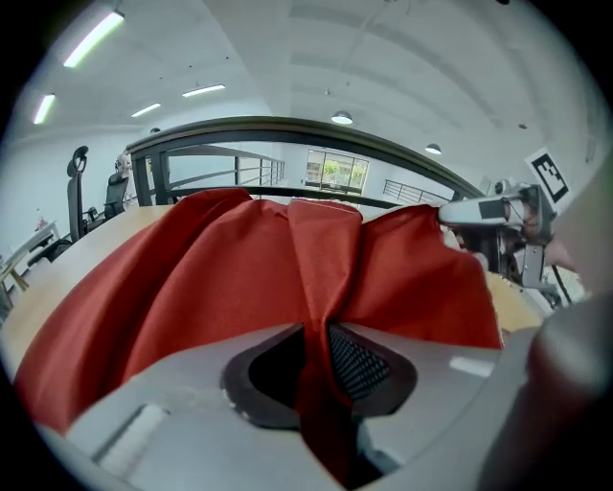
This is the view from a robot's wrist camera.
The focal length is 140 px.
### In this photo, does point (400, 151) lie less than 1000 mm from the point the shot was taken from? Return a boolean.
true

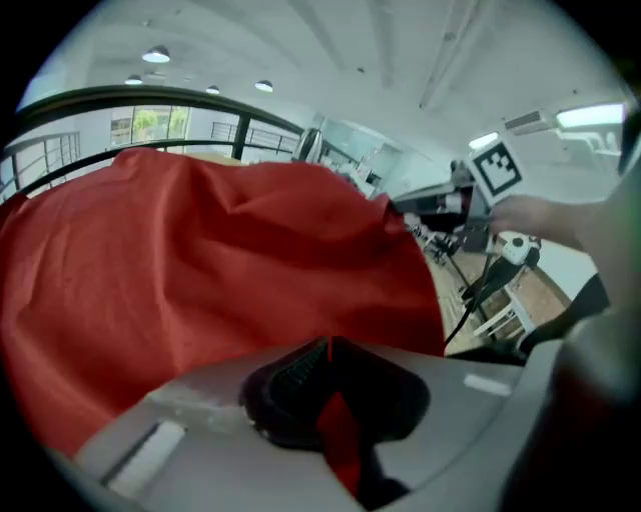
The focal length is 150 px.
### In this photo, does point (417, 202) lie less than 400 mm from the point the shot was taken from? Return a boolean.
true

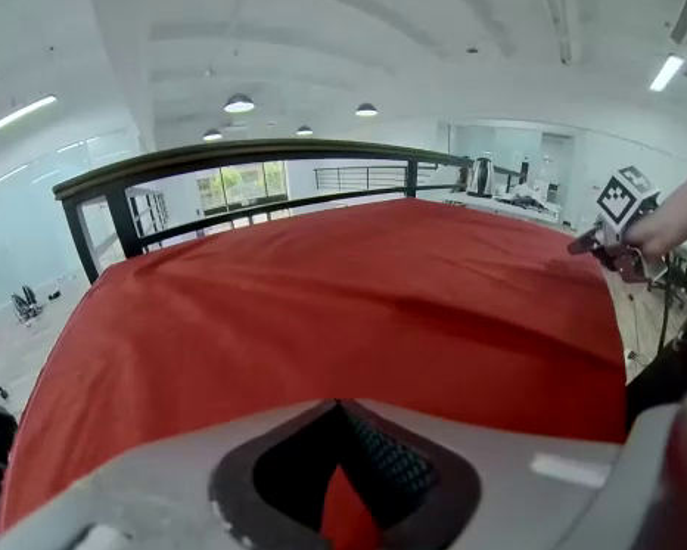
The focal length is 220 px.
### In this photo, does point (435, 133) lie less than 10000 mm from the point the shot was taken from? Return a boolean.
true

